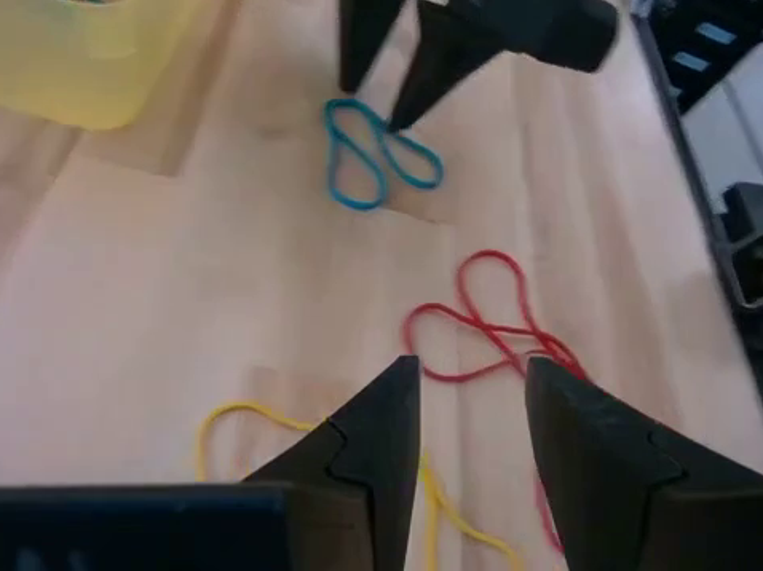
1. Which way is the translucent yellow bin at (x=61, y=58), left or right of the gripper jaws?
Relative to the end effector, the translucent yellow bin falls on the left.
2. Would the jaws have to travel up or down in the wrist-cam image to be aimed directly at the translucent yellow bin?
In the wrist camera image, pointing straight at the translucent yellow bin requires the gripper to move up.
